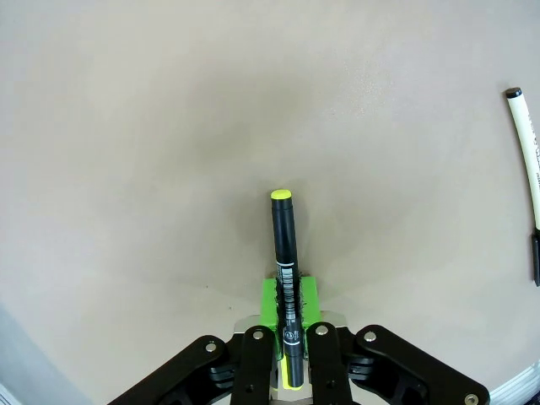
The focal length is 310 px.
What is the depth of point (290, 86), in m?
0.13
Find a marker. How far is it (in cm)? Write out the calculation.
Location: (289, 316)
Endpoints: (278, 289), (299, 288)
Size in the image = √((299 - 278)² + (289 - 288)²) = 21 px
Physical size ≈ 1.0 cm
Depth = focal length × physical size / size in the image = 310 × 1.0 / 21 = 14.8 cm
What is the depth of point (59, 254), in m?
0.16
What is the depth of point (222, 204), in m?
0.15
